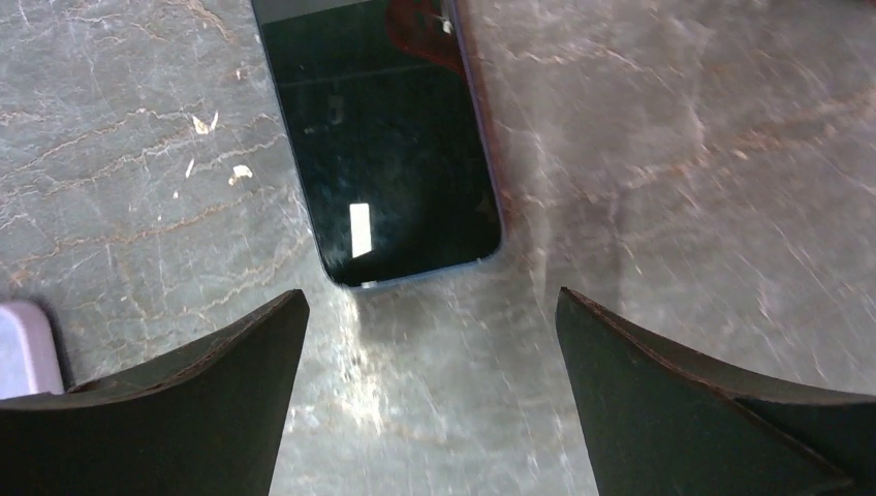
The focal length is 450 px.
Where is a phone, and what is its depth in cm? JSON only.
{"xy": [366, 61], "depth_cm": 16.0}
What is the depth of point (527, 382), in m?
0.172
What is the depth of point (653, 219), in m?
0.158
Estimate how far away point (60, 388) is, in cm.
19.8
